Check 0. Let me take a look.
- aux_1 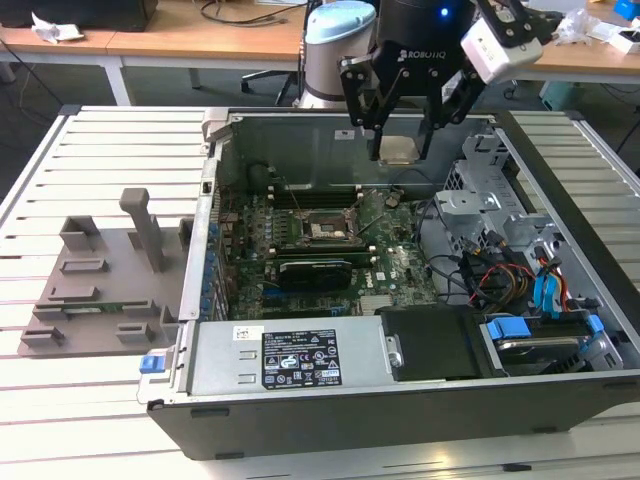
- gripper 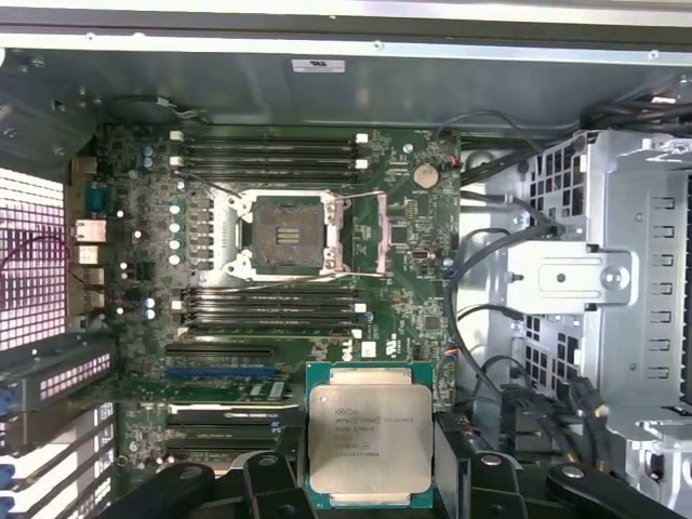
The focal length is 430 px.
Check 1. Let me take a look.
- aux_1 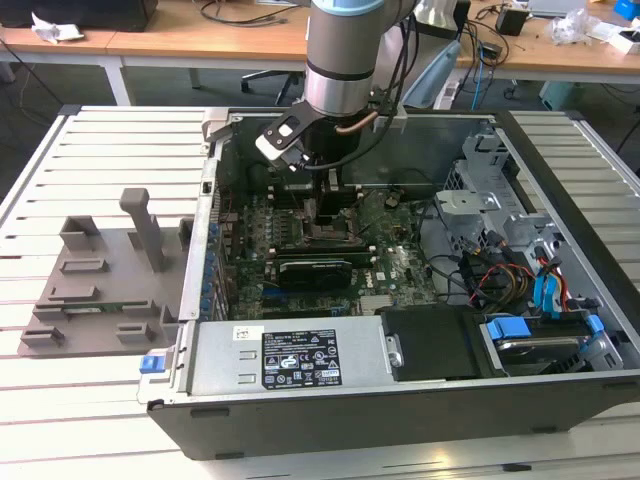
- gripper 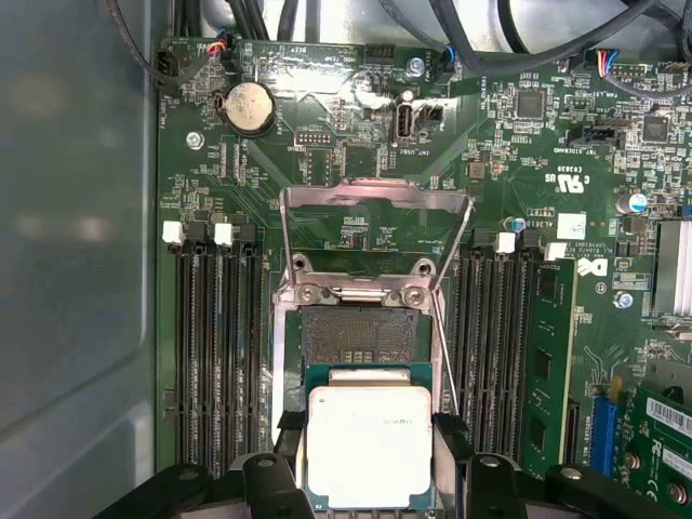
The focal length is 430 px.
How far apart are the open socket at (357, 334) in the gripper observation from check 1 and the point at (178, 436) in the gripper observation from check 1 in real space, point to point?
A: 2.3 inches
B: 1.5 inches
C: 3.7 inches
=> C: 3.7 inches
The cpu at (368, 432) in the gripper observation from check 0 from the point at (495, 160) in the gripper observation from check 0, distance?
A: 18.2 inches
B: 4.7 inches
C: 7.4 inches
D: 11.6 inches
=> D: 11.6 inches
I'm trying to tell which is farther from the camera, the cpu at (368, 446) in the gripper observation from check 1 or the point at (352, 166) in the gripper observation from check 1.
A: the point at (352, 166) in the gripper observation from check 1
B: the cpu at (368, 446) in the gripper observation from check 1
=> A: the point at (352, 166) in the gripper observation from check 1
